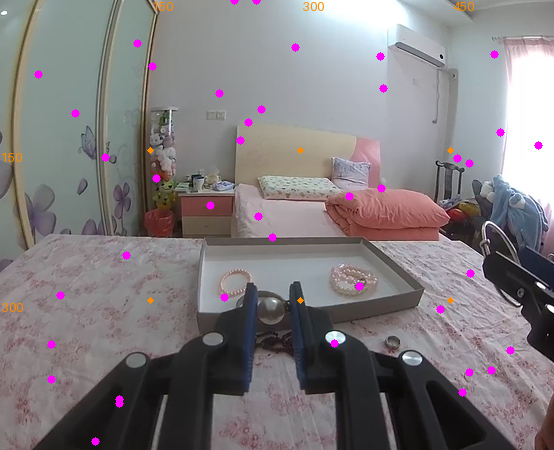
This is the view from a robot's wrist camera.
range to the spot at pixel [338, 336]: 0.076 metres
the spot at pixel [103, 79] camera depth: 1.089 metres
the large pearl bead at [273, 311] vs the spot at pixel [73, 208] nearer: the large pearl bead at [273, 311]
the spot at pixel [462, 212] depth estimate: 1.966 metres
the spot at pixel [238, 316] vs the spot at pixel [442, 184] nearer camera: the spot at pixel [238, 316]
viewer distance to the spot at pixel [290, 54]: 2.038 metres
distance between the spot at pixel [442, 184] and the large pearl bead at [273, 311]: 2.999 metres
